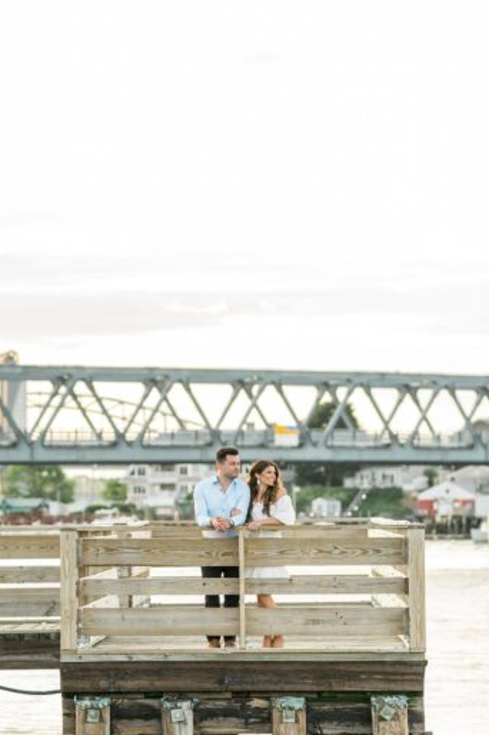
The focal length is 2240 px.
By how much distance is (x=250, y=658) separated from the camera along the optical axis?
17.0 m

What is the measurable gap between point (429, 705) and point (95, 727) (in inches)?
1336

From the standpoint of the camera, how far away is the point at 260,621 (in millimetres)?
17460

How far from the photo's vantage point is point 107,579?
1799cm

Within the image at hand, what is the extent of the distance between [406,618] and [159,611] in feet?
6.30

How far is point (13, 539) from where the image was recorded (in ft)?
70.0

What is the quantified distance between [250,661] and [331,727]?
31.1 inches

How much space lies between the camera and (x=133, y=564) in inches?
686

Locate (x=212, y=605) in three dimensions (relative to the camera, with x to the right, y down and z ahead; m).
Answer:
(-0.28, 2.07, 19.38)

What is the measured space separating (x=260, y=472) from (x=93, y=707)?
2.56 metres

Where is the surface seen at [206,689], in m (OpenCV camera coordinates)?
(-0.29, 2.47, 17.08)

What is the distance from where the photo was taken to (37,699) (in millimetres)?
53485

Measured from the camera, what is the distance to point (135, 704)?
56.2 ft

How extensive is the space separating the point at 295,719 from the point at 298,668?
0.39 meters

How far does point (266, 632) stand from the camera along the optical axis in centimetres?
1739

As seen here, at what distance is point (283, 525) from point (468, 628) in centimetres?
5739

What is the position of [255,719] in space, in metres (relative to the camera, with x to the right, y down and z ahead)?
(0.09, 2.72, 17.18)

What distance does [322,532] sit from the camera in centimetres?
1769
